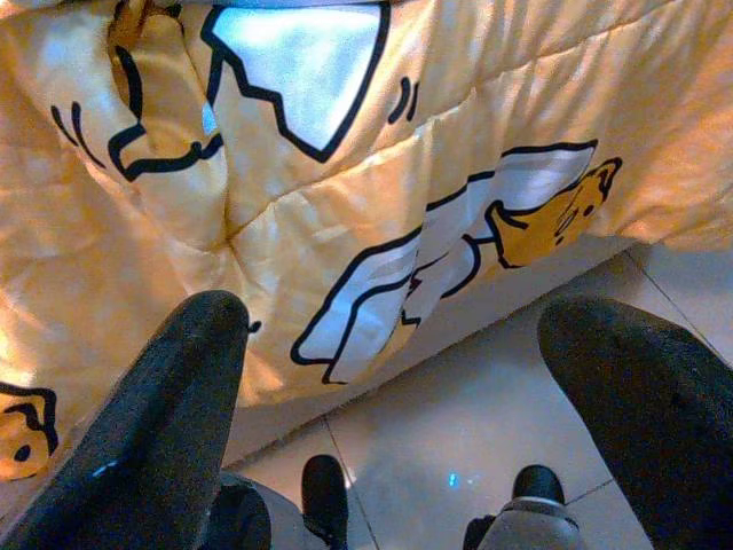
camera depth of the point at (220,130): 9 in
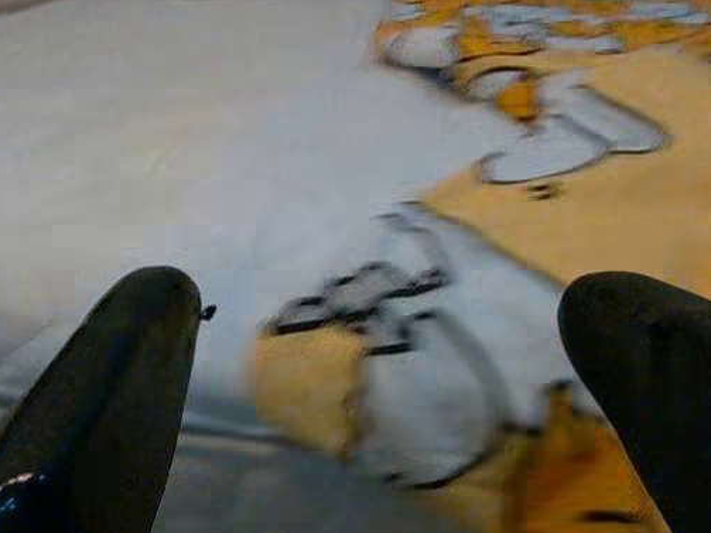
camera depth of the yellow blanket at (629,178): 17 in
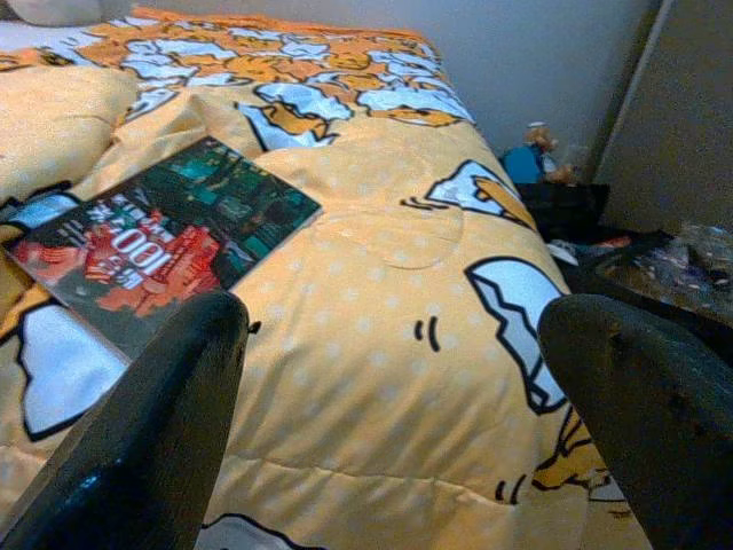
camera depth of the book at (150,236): 14 in
